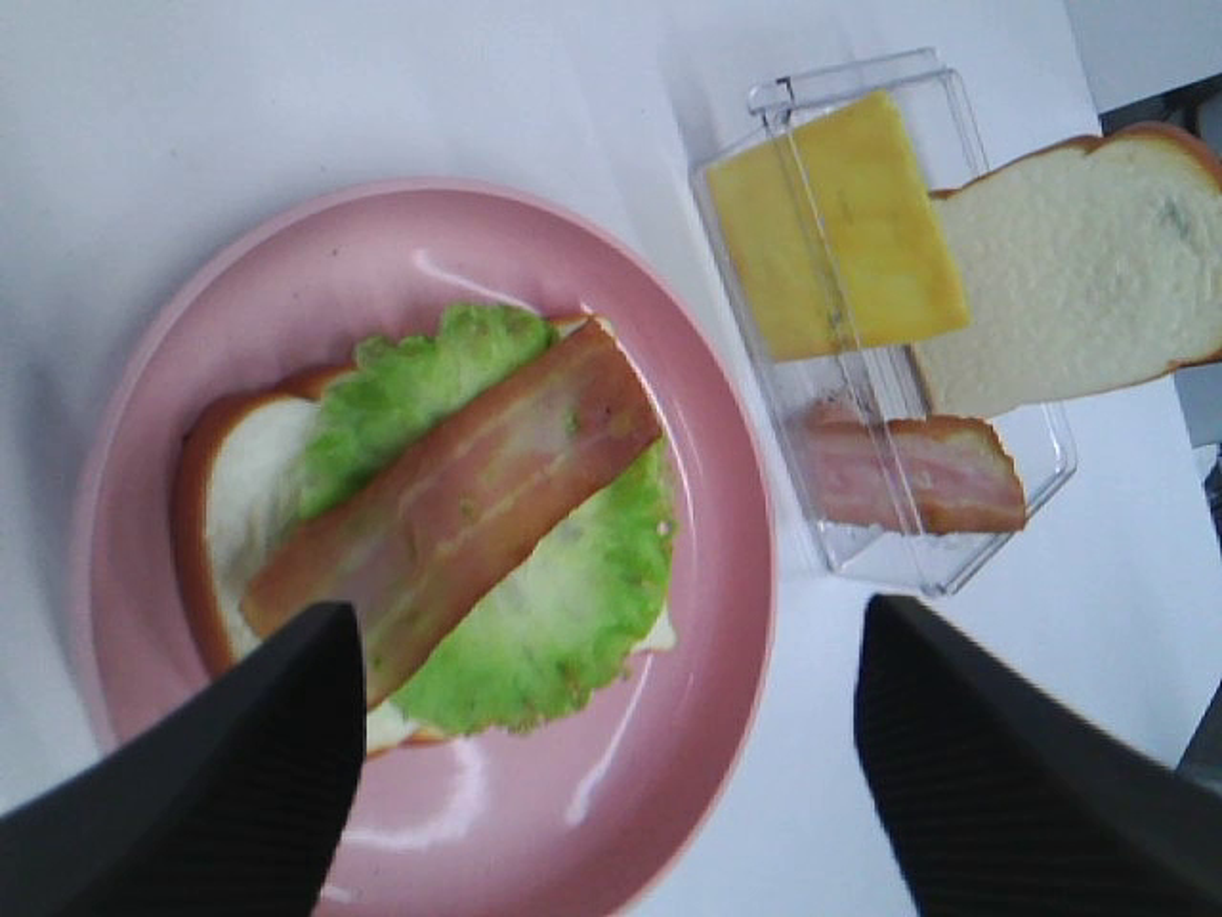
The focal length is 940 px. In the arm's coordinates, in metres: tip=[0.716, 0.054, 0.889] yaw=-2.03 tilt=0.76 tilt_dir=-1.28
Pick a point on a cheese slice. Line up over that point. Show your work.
Cheese slice: at (902, 281)
Where the gripper would land: (262, 598)
Offset right in the image: about 0.180 m
Offset up in the image: about 0.100 m
Image right, in the arm's axes = (cos(yaw), sin(yaw)) = (cos(-2.03), sin(-2.03)) = (-0.443, -0.896)
Image up, in the arm's axes = (-sin(yaw), cos(yaw)) = (0.896, -0.443)
Move = offset right * image right + offset up * image up = 0.180 * (-0.443, -0.896) + 0.100 * (0.896, -0.443) = (0.010, -0.206) m
New position = tip + move = (0.716, 0.054) + (0.010, -0.206) = (0.726, -0.152) m
Distance to move = sqrt(0.010^2 + (-0.206)^2) = 0.206 m
Lined up to begin with (within 0.02 m)? 0.206 >= 0.02, so no
